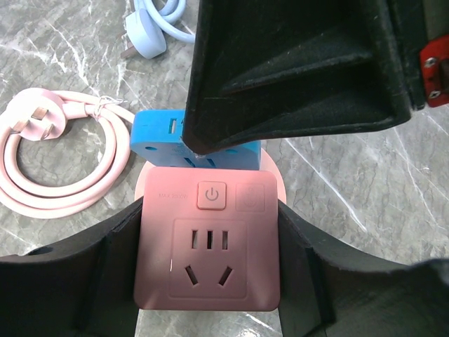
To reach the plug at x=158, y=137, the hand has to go left.
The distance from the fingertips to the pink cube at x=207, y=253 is 0.040 meters.
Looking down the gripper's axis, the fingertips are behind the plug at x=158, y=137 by 0.009 meters.
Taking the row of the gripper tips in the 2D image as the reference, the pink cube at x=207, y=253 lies below it.
